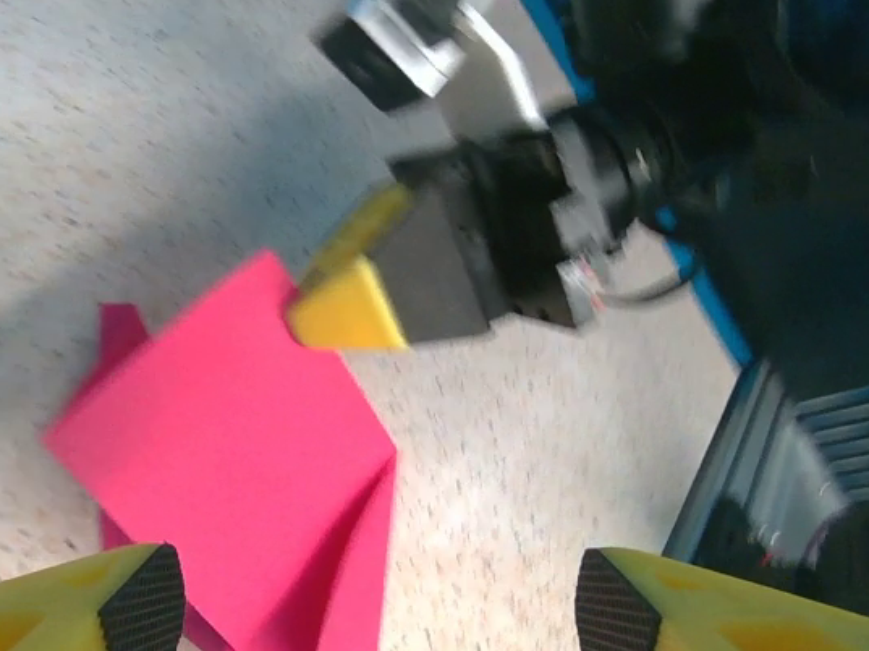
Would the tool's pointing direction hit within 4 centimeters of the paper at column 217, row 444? no
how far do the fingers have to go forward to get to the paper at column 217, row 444 9.6 centimeters
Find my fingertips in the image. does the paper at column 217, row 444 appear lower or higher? higher
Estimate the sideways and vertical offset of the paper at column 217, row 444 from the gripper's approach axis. left: 5.2 centimeters, down: 4.7 centimeters
